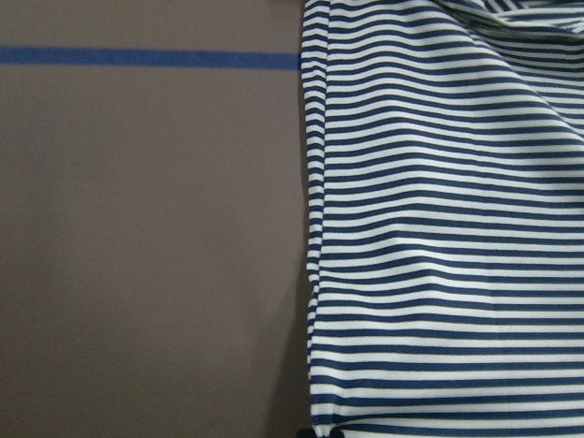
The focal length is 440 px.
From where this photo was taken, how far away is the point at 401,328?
Somewhere near 189 millimetres.
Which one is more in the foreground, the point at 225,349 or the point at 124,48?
The point at 225,349 is closer to the camera.
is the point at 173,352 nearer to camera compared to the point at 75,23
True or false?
True.
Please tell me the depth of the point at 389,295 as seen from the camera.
Somewhere near 195 millimetres.
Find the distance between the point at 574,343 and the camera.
The depth is 197 millimetres.
